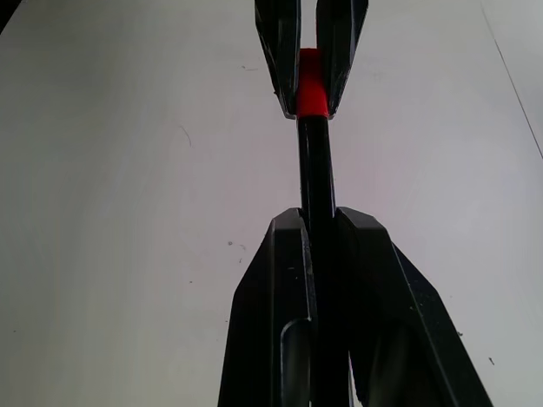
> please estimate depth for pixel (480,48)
354 mm
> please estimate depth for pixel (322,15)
111 mm
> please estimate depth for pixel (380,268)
65 mm
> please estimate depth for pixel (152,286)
158 mm
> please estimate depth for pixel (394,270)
65 mm
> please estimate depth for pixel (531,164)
285 mm
